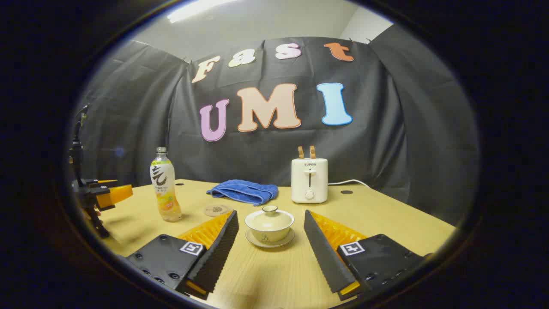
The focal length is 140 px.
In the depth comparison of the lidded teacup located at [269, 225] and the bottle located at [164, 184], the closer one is the lidded teacup.
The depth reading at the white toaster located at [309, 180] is 45.2 cm.
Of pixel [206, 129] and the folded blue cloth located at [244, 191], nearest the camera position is the folded blue cloth located at [244, 191].
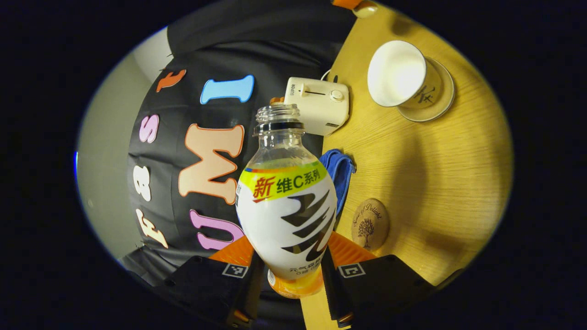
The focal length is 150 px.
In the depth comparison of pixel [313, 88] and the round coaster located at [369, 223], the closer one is the round coaster located at [369, 223].
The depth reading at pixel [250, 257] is 7.9 cm.
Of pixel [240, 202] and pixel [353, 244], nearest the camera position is pixel [240, 202].
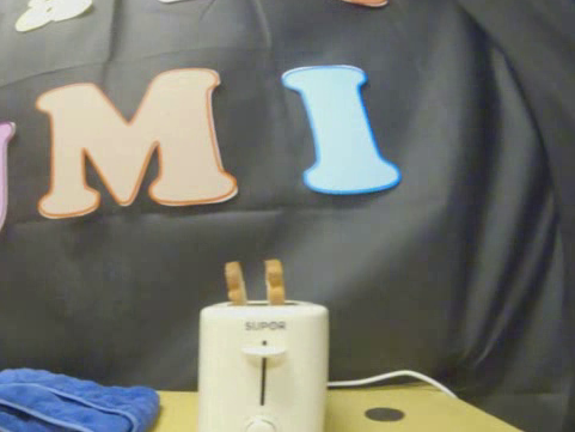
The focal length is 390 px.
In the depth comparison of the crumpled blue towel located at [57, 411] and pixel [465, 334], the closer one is the crumpled blue towel located at [57, 411].
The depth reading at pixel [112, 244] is 66.2 cm.
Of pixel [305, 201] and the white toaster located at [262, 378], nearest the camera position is the white toaster located at [262, 378].
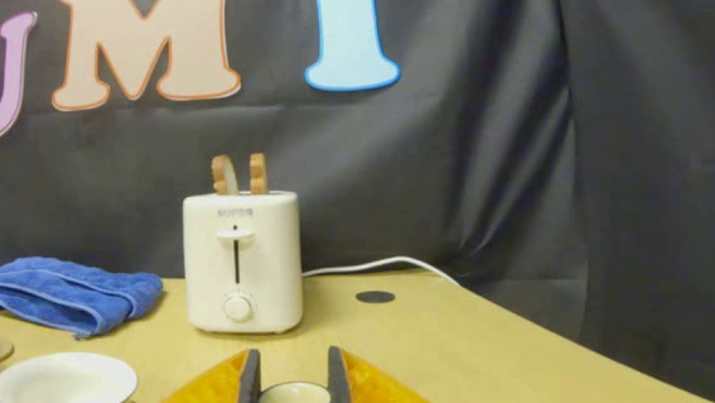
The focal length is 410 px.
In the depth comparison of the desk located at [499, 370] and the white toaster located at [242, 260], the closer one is the desk.
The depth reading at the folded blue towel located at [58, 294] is 38.9 cm.
